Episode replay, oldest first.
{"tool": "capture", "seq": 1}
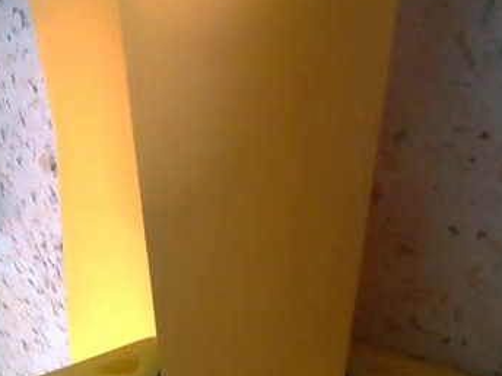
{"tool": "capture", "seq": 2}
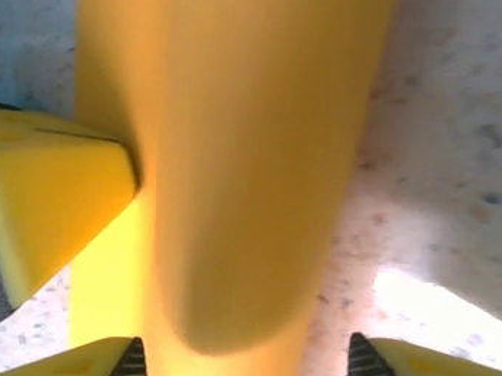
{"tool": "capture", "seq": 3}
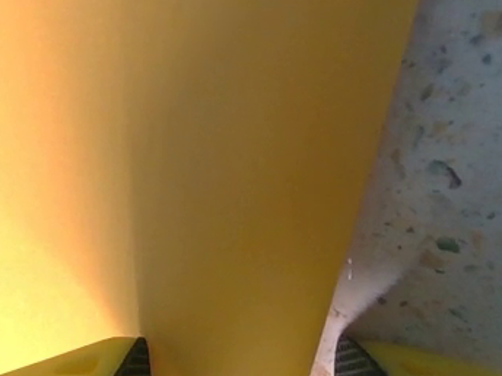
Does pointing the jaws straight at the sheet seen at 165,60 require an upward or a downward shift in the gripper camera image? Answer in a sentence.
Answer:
Go up.
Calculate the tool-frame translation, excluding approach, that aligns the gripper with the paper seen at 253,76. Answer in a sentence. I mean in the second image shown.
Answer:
The offset is 0.0 inches right and 1.6 inches up.
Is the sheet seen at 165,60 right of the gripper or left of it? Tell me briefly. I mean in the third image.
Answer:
Left for the sheet seen at 165,60.
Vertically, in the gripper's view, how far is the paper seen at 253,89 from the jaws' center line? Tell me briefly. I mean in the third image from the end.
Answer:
2.1 inches up.
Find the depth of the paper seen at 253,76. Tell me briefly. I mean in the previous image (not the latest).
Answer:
Approximately 3.7 inches.
